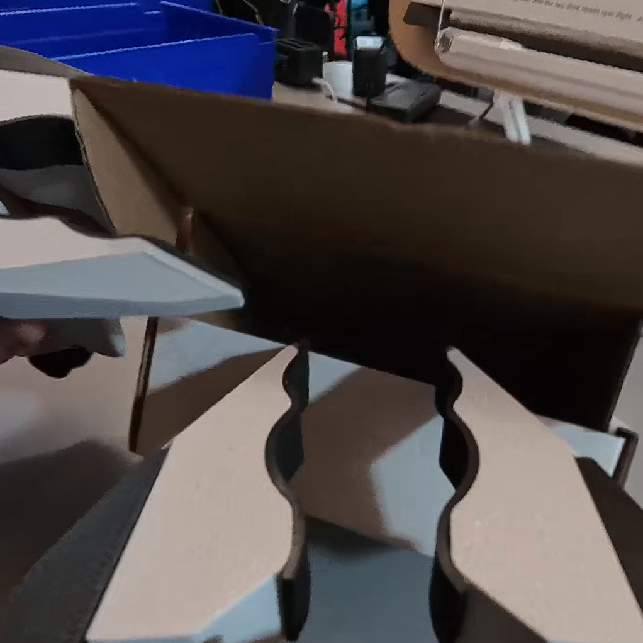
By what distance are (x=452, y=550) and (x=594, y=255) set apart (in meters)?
0.09

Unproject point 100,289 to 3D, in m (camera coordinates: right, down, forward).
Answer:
(-0.054, -0.007, 0.137)

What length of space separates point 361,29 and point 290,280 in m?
2.94

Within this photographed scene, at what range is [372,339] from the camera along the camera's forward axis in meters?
0.21

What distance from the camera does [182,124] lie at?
0.442ft

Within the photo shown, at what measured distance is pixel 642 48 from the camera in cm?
27.4

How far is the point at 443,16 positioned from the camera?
0.36 metres

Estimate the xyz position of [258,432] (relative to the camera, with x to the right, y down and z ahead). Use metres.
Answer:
(-0.012, 0.022, 0.097)

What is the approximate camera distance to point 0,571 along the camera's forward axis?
0.21 metres

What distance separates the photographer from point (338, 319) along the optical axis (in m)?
0.21

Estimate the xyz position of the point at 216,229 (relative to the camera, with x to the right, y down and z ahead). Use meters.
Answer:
(-0.034, -0.029, 0.181)

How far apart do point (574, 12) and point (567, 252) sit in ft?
0.80

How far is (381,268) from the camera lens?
0.548ft

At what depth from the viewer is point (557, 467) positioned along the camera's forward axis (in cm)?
8.3

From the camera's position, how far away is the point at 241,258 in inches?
7.64
